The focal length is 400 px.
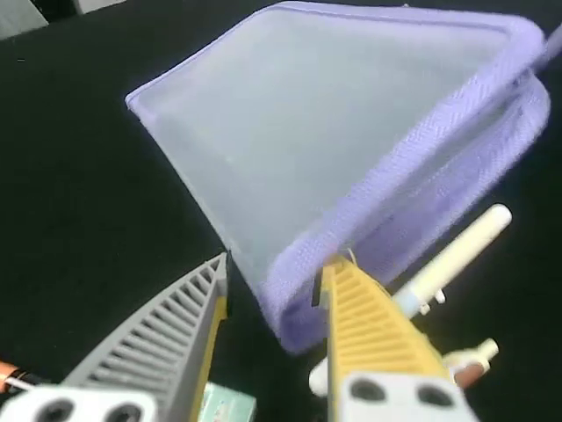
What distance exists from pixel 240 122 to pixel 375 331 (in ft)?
0.698

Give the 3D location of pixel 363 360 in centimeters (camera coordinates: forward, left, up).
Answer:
(8.4, -2.0, -3.3)

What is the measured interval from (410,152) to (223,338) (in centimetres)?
12.4

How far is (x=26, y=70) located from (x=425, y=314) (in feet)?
1.202

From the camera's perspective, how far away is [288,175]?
9.68 inches

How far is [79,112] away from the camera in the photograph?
30.9 cm

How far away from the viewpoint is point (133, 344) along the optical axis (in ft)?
0.288

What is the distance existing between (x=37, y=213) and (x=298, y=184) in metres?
0.161

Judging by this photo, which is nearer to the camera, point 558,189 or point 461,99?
point 461,99

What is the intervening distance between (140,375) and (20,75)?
355mm

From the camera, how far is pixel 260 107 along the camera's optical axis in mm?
285

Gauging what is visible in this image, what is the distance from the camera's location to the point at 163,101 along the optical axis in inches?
12.15

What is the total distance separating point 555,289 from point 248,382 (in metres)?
0.167

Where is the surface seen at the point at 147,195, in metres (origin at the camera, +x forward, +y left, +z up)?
(0.254, 0.079, 0.006)

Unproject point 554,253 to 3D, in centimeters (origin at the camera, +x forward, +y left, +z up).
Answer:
(22.4, -15.9, -2.7)

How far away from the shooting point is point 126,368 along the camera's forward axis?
0.266 feet

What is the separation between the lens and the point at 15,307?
0.678 ft

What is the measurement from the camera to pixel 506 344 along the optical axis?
0.192 m

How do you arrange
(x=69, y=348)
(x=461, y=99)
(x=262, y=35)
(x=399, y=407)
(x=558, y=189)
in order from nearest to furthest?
(x=399, y=407) < (x=461, y=99) < (x=69, y=348) < (x=558, y=189) < (x=262, y=35)

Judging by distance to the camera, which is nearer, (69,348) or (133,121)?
(69,348)

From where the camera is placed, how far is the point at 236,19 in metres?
0.395

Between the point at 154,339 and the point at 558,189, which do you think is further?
the point at 558,189

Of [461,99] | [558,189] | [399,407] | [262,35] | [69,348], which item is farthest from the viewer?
[262,35]
